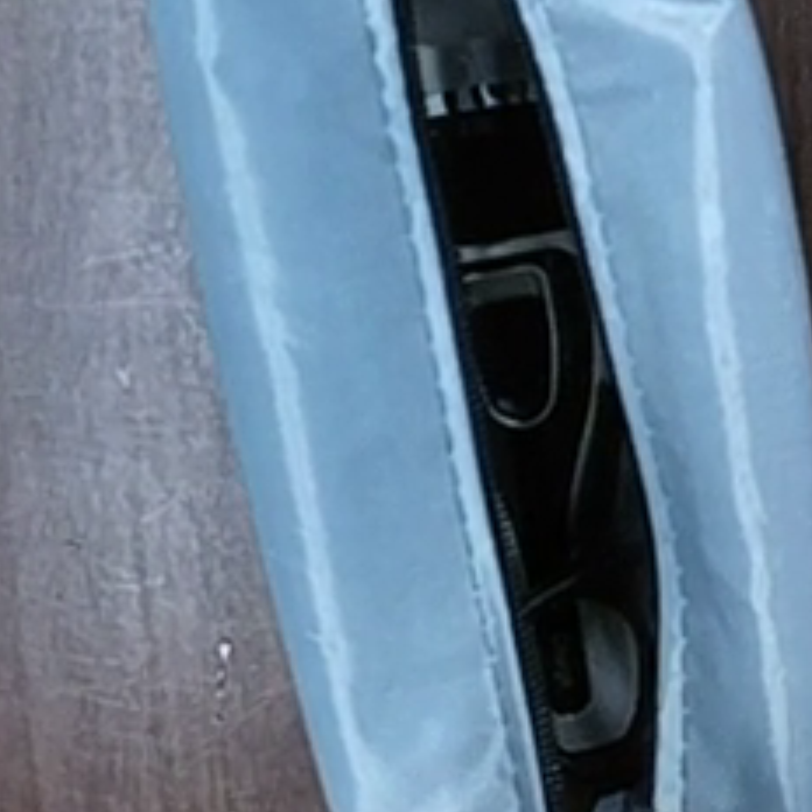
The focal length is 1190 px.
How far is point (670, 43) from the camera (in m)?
0.117
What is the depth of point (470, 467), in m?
0.127
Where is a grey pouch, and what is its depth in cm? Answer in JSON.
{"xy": [467, 75], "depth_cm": 13.0}
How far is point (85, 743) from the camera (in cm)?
22.6
